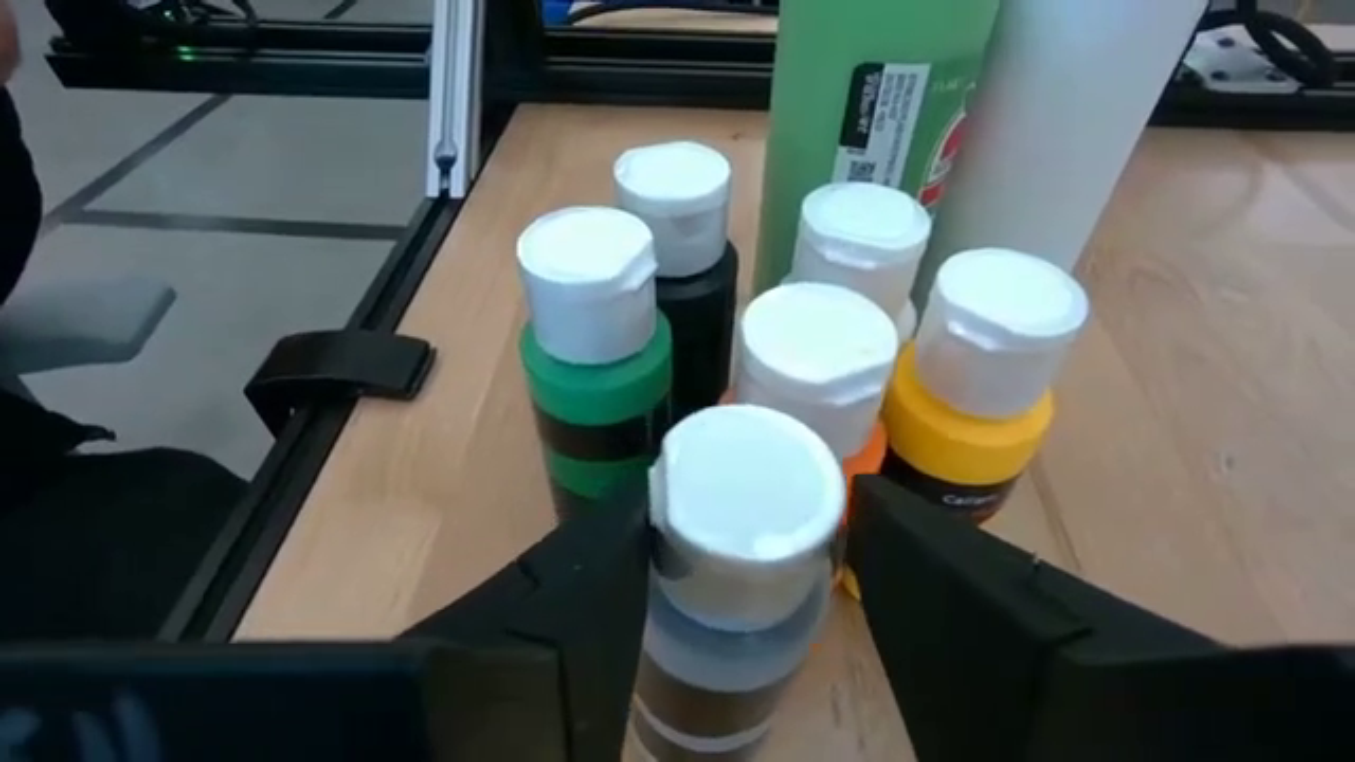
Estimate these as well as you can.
Shove the white cap at (585, 246) away from the larger green bottle at (877, 56): does it go right or left in this picture? Answer: left
If the items were listed from top to bottom as they appear in the image, would the white cap at (585, 246) come after the larger green bottle at (877, 56)? Answer: yes
If the photo were read like a map with north at the top, which of the white cap at (585, 246) or the larger green bottle at (877, 56) would be further north? Answer: the larger green bottle
